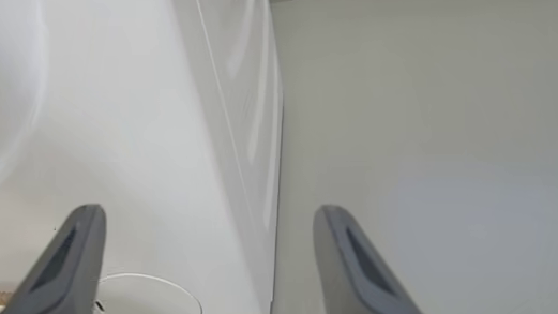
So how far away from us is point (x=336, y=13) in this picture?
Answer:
35.5 inches.
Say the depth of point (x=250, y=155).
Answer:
17.7 inches.
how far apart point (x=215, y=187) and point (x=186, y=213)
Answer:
1.4 inches.
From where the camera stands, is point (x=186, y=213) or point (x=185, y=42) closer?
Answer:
Point (x=185, y=42).
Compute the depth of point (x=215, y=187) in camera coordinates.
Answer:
13.7 inches.
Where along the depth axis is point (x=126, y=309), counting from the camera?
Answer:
17.9 inches.
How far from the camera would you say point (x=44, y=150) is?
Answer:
12.9 inches.
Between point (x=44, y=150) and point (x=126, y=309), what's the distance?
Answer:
7.5 inches.
